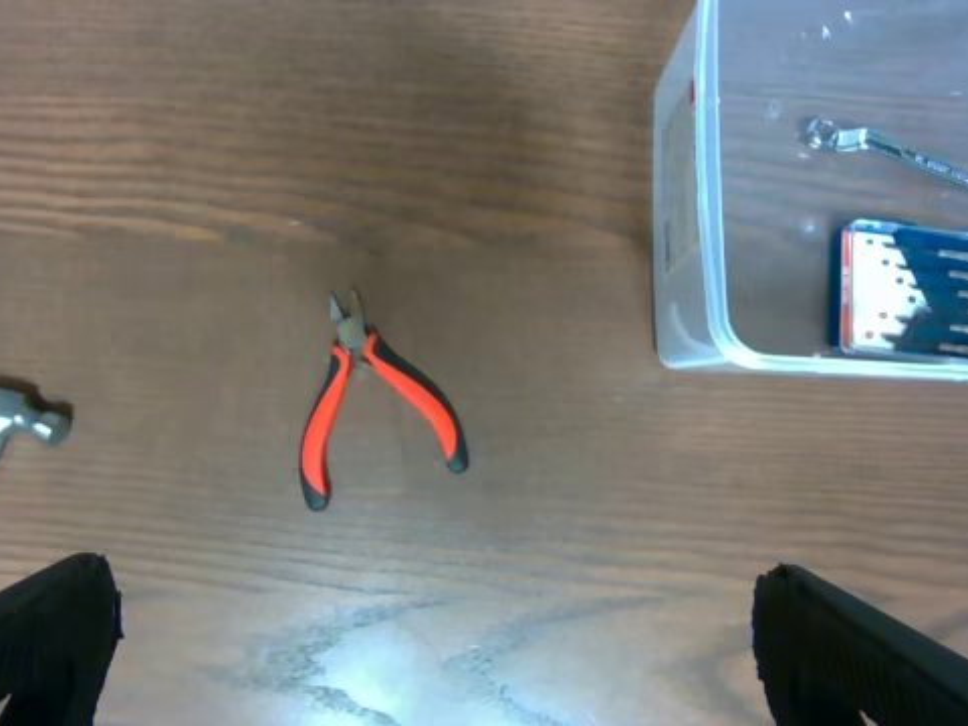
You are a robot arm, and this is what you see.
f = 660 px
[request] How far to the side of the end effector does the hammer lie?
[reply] Left 8.2 in.
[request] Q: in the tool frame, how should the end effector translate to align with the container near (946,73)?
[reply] Right 11.4 in / up 2.3 in.
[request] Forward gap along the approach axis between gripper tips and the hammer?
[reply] Roughly 8.0 in.
